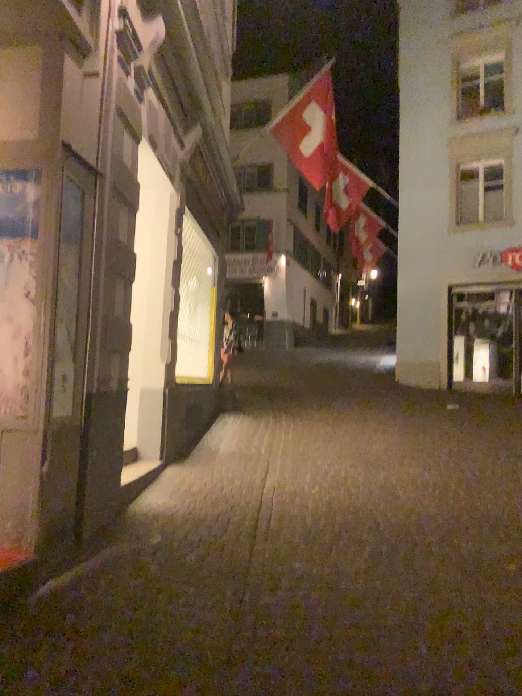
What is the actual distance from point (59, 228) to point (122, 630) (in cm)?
218

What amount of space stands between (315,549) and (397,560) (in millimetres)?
544

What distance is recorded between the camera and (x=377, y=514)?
472 centimetres

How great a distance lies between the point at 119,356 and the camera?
420cm

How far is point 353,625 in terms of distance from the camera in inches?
116

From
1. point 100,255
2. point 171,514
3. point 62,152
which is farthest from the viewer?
point 171,514

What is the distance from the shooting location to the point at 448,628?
116 inches

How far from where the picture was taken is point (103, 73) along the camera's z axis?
379 cm

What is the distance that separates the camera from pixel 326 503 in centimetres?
494

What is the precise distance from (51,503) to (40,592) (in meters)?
0.47

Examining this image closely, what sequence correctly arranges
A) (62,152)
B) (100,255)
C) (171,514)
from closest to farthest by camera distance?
(62,152)
(100,255)
(171,514)

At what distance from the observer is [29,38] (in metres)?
3.33

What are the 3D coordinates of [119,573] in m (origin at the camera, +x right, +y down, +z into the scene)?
(-0.82, 1.36, 3.38)

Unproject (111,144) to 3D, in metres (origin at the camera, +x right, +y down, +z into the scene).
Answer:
(-1.02, -1.34, 3.97)

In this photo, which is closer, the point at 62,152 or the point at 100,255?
the point at 62,152

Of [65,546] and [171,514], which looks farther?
[171,514]

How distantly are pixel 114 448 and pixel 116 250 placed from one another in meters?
1.43

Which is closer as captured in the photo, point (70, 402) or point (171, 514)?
point (70, 402)

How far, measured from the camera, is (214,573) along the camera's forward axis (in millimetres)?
3508

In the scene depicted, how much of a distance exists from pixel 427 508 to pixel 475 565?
1093mm

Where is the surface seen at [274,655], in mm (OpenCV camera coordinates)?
(68, 1447, 2664)

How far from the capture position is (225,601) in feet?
10.4

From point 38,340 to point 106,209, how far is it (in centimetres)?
107
